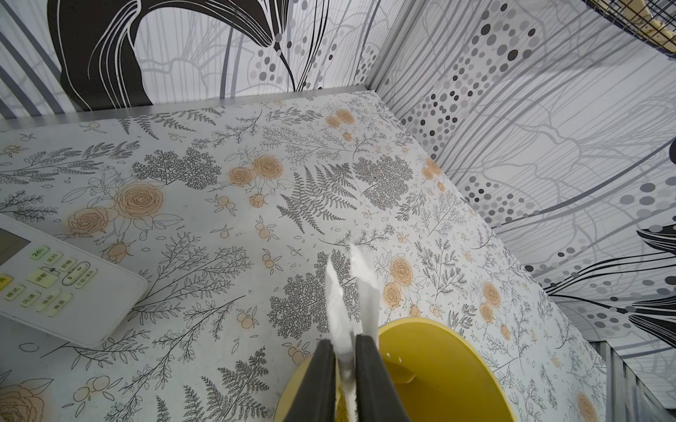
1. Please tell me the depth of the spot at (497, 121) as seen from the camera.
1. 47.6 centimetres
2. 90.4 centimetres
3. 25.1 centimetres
1. 47.6 centimetres
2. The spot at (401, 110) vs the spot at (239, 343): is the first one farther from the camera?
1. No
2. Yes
2. Yes
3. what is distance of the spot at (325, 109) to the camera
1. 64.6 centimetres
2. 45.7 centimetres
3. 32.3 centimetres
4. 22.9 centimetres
2. 45.7 centimetres
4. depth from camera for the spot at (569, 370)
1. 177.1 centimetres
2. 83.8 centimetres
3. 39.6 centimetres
3. 39.6 centimetres
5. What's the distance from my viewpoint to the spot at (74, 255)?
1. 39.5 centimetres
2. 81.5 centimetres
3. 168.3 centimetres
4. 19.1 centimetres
4. 19.1 centimetres
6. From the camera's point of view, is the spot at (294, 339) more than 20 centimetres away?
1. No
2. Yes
2. Yes
